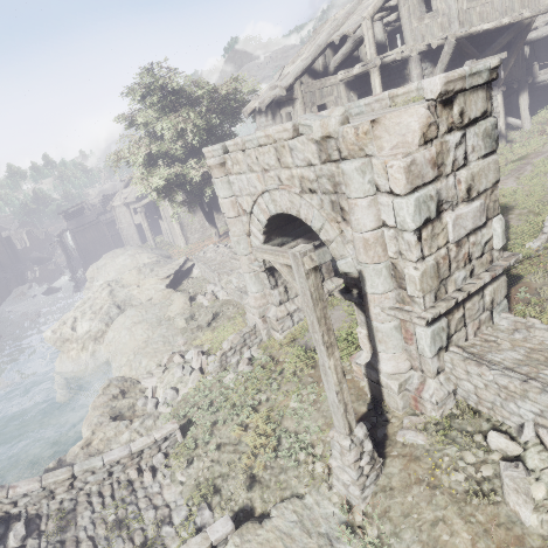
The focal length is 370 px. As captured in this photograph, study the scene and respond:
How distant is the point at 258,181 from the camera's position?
9849 mm

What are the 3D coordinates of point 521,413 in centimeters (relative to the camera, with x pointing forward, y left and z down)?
(656, -411, 232)

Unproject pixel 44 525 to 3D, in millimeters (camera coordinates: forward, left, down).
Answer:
(8457, 5406, 5915)

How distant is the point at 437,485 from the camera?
656 centimetres

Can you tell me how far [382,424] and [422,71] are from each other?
16.3m

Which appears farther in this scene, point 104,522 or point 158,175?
point 158,175

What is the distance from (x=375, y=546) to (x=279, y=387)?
450cm

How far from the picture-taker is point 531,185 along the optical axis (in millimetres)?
14068

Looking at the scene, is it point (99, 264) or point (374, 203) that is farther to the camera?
point (99, 264)

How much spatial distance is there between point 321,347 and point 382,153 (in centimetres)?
335

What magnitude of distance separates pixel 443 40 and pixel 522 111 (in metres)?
8.14

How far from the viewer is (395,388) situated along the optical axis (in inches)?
305

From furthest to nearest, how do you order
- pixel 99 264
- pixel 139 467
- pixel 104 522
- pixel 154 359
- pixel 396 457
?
pixel 99 264, pixel 154 359, pixel 139 467, pixel 104 522, pixel 396 457

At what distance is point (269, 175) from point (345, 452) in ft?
20.8

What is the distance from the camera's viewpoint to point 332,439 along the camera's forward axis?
7.09 meters

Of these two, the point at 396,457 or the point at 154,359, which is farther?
the point at 154,359

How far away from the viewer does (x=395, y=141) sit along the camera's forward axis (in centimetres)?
625

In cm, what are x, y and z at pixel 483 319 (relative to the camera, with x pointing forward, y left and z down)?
(809, -431, 95)

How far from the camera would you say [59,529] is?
330 inches

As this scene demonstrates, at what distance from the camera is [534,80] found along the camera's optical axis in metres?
22.0

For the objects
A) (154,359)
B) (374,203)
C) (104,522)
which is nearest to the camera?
(374,203)

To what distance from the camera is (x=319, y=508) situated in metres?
7.45

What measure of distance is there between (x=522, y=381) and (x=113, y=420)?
1186 centimetres
